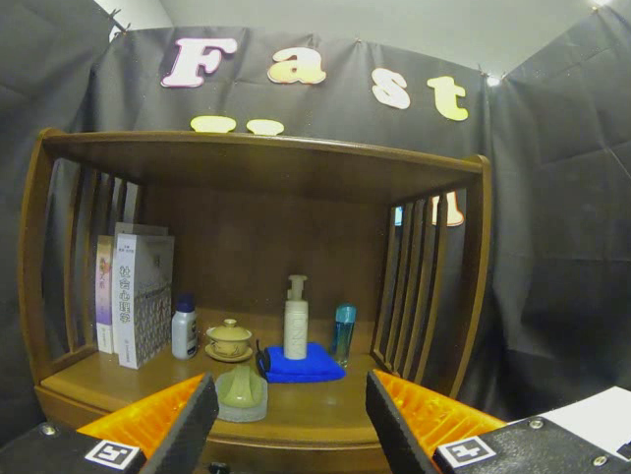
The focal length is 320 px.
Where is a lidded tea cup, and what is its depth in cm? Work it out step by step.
Pixel: (229, 339)
Edge pixels: (205, 341), (254, 341)
Span in the image = 254 − 205 = 49 px
Real span ≈ 8.5 cm
Distance from the camera = focal length × real span / span in the image = 320 × 8.5 / 49 = 55.5 cm
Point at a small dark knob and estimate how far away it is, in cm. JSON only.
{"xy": [217, 470], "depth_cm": 29.6}
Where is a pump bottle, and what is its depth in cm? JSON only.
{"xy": [296, 318], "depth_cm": 56.3}
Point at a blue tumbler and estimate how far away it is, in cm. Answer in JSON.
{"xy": [344, 331], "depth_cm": 55.6}
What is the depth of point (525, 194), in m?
0.947
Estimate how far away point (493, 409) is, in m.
0.854
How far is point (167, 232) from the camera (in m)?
0.648
